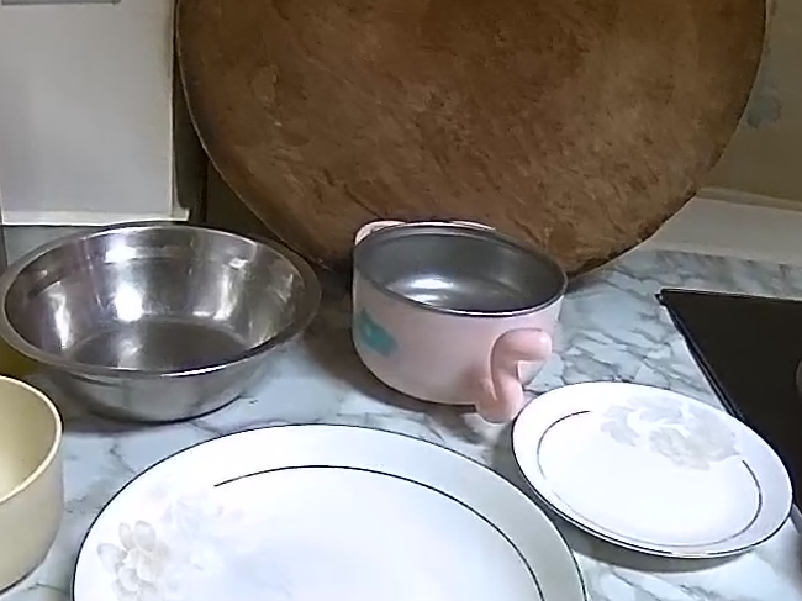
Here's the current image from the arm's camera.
If we moved the small white plate at (653, 468) instead of the camera, which way sideways would it need to go to be horizontally centred in the photo?
(A) right
(B) left
B
Would the pink handled cup turn out narrow enough for fingers spreading to 2 inches?
(A) No
(B) Yes
A
Is it left or right that the steel bowl at (158, 317) needs to move in order to be horizontally centred in the image?
(A) left
(B) right
B
